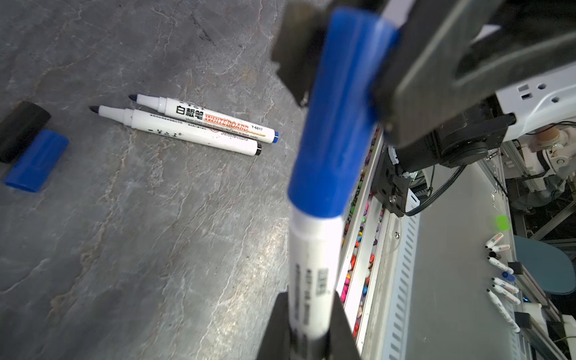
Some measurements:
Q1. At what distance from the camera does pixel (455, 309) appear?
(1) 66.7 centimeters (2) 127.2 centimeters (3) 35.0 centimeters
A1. 3

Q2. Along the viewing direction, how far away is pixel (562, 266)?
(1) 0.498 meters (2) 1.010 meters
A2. 2

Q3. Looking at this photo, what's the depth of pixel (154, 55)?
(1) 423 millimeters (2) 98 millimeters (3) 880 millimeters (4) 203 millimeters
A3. 4

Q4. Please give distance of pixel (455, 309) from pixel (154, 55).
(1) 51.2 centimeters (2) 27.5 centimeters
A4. 1

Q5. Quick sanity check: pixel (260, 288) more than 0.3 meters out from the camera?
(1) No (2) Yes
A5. 1

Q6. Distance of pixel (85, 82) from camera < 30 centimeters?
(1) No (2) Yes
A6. 2

